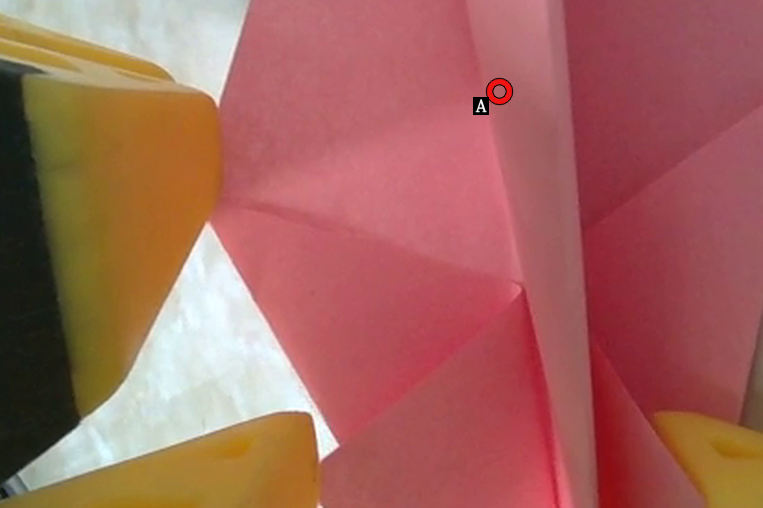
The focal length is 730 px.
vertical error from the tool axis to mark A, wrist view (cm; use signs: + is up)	+3.9
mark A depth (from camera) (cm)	10.0
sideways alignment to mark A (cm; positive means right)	+0.2
